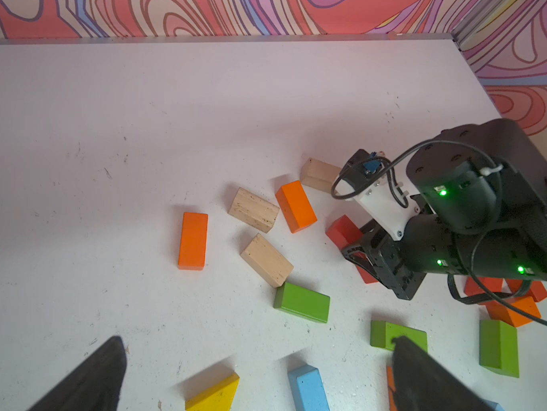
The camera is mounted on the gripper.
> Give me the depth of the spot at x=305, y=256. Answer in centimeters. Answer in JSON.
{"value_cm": 37.4}
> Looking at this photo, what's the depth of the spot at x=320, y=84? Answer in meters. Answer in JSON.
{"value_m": 0.496}
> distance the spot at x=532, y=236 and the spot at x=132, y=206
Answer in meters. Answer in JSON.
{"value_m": 0.386}
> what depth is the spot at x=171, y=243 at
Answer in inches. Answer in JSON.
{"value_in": 12.8}
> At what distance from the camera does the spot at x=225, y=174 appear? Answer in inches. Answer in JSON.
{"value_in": 14.9}
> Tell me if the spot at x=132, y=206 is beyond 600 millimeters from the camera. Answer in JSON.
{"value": false}
